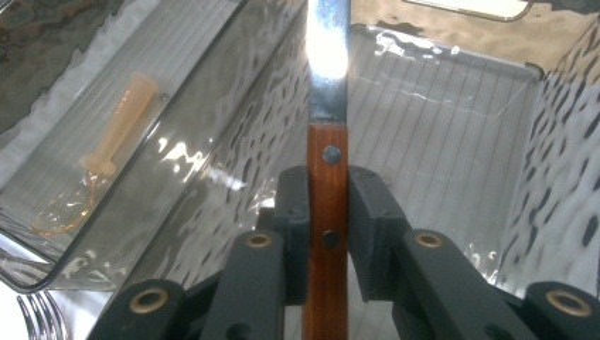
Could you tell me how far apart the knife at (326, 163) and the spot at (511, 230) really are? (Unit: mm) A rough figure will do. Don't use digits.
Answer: One hundred fifty-one millimetres.
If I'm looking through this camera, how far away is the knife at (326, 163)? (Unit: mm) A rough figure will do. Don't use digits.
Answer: Eighty-four millimetres.
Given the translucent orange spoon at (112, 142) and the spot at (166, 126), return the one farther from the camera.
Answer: The translucent orange spoon at (112, 142).
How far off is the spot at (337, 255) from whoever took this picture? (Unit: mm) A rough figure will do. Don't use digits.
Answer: Eighty-four millimetres.
